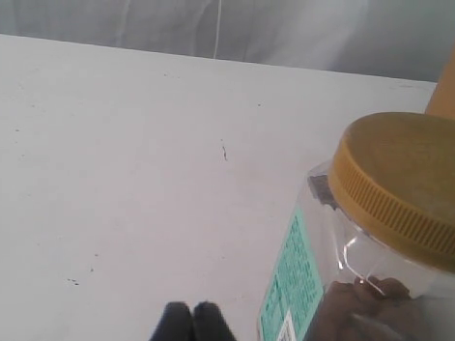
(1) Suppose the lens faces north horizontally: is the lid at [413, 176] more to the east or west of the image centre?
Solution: East
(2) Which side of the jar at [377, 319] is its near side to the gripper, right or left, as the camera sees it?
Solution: Left
